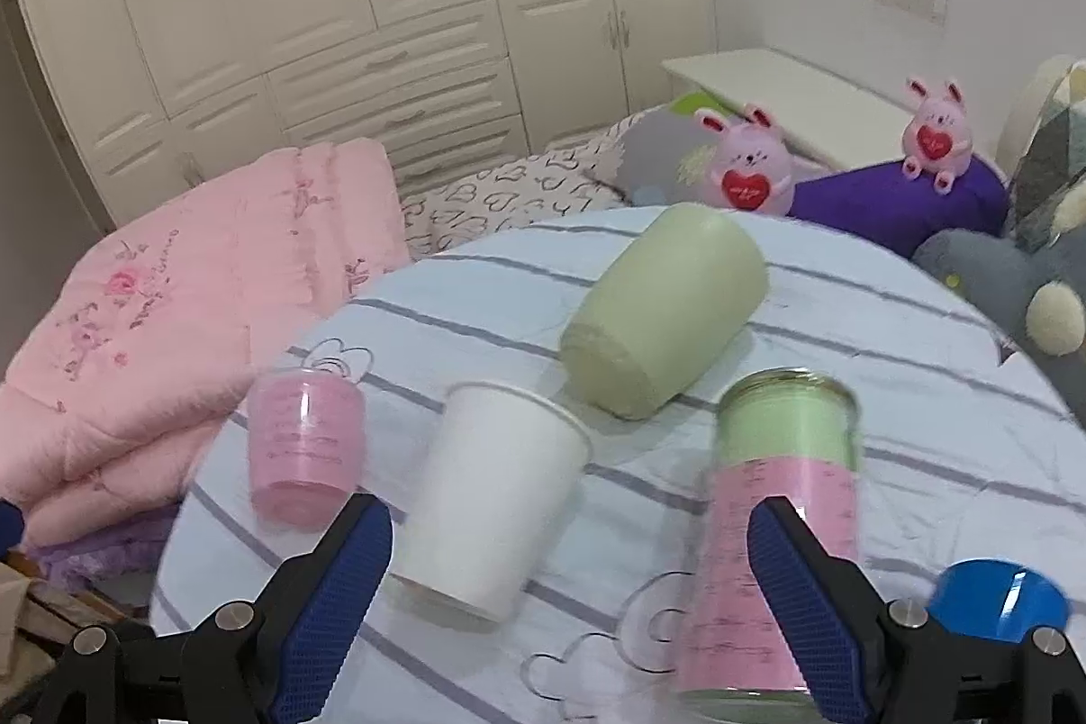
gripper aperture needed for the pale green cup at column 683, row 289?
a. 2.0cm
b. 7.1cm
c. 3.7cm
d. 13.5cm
b. 7.1cm
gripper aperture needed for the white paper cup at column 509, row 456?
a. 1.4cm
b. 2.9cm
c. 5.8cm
c. 5.8cm
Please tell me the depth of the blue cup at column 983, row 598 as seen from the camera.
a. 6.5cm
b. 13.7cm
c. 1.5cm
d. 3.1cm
b. 13.7cm
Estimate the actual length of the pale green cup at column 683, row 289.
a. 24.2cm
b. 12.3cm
b. 12.3cm
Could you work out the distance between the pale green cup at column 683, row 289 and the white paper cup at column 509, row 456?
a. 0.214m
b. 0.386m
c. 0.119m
c. 0.119m
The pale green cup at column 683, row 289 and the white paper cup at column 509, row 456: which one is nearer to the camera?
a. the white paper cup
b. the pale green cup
a. the white paper cup
